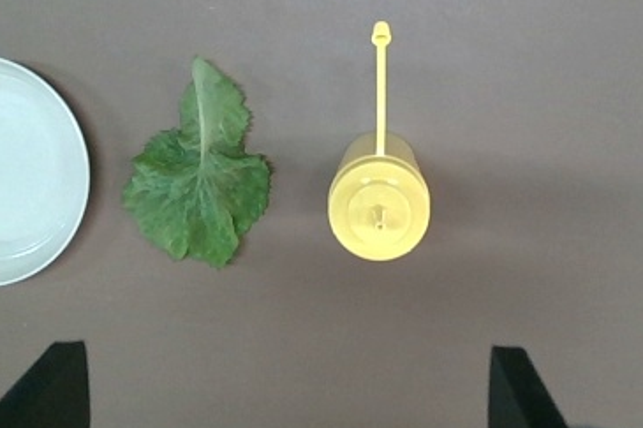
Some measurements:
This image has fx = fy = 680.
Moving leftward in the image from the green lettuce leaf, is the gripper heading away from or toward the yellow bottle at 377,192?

away from

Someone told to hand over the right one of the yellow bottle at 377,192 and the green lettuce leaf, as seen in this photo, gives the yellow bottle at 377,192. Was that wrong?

no

